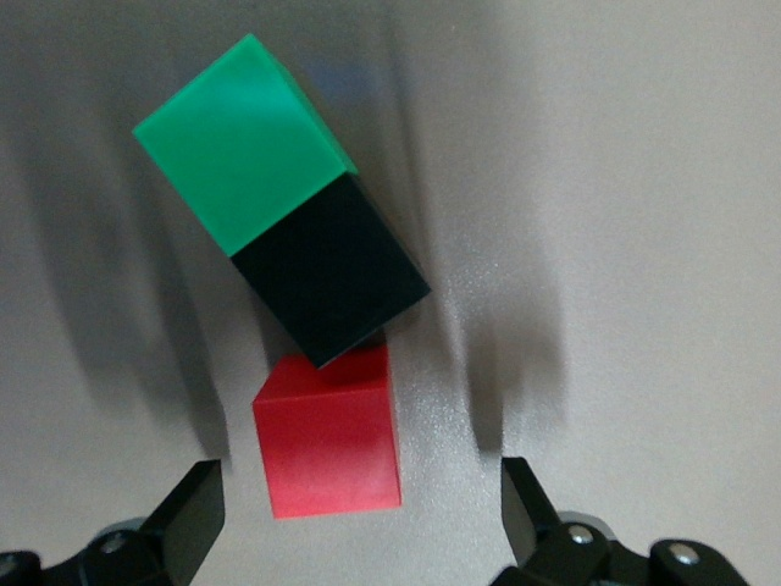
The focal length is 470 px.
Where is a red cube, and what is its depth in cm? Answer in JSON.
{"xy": [326, 434], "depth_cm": 11.7}
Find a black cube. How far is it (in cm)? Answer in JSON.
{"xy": [331, 275], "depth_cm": 10.8}
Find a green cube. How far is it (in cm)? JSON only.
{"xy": [238, 139], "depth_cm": 10.2}
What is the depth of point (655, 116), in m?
0.136
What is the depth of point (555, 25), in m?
0.131
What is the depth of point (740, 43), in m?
0.132
